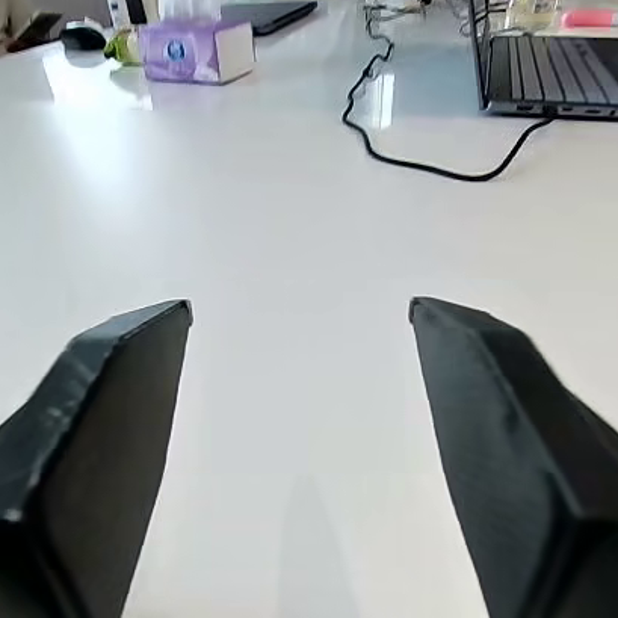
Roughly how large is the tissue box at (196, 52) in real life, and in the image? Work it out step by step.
True size ≈ 14.8 cm
Endpoints: (141, 52), (253, 52)
Apparent size = 253 - 141 = 112 px
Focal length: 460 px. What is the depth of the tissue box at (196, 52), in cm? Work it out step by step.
Depth = focal length · true size / apparent size = 460 · 14.8 / 112 = 60.8 cm
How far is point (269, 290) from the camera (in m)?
0.249
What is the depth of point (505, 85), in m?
0.484
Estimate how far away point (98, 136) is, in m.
0.464
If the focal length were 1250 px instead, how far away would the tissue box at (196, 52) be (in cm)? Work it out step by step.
Depth = focal length · true size / apparent size = 1250 · 14.8 / 112 = 165.2 cm
